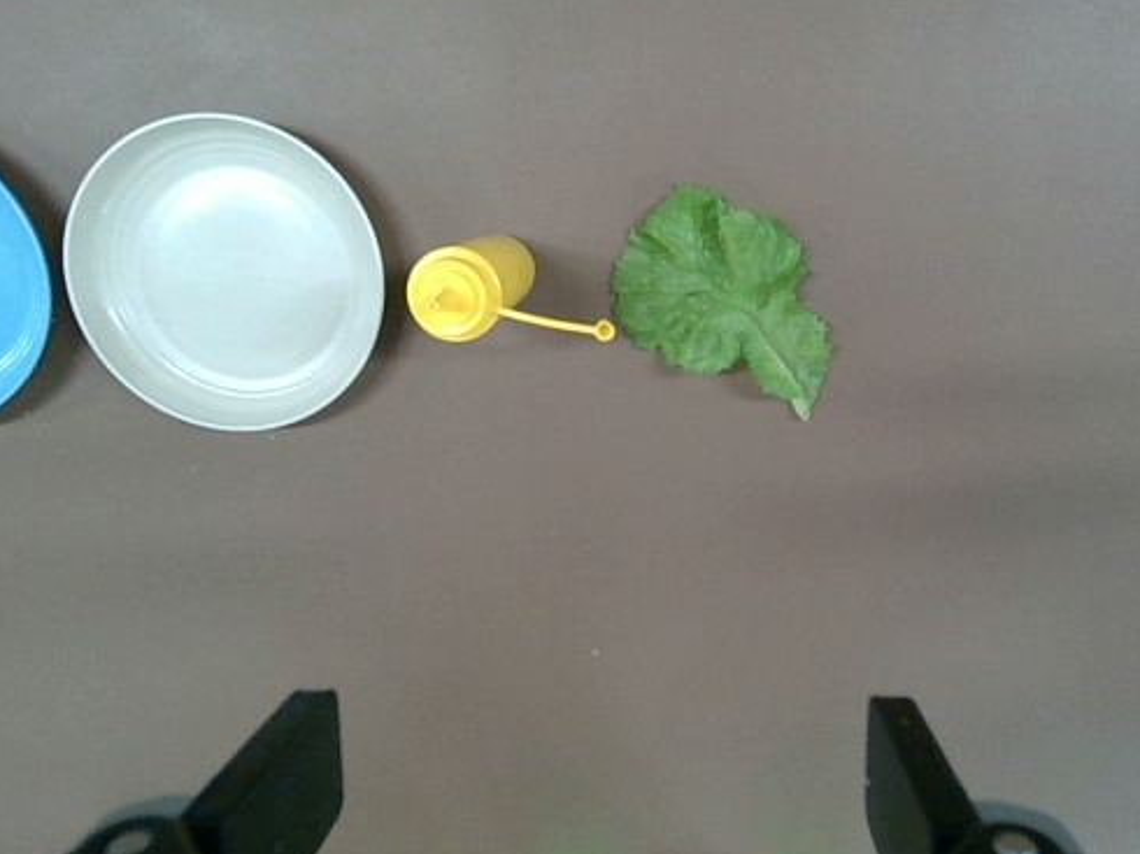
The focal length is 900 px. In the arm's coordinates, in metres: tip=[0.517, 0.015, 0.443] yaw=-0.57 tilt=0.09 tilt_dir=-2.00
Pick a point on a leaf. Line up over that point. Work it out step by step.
Leaf: at (720, 289)
Going straight down, the gripper lands at: (639, 343)
Error right in the image ≈ 0.053 m
Error up in the image ≈ 0.036 m
Image right, in the arm's axes = (cos(yaw), sin(yaw)) = (cos(-0.57), sin(-0.57)) = (0.842, -0.540)
Image up, in the arm's axes = (-sin(yaw), cos(yaw)) = (0.540, 0.842)
Move = error right * image right + error up * image up = 0.053 * (0.842, -0.540) + 0.036 * (0.540, 0.842) = (0.064, 0.002) m
Target = tip + move = (0.517, 0.015) + (0.064, 0.002) = (0.581, 0.017) m
Length of the move = sqrt(0.064^2 + 0.002^2) = 0.064 m
Lined up before the move (within 0.02 m)? 0.064 >= 0.02, so no
